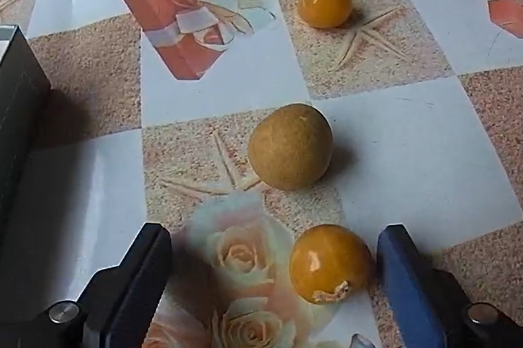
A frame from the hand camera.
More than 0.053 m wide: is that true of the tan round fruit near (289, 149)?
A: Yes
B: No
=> B
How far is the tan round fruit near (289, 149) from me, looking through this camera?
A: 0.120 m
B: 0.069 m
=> A
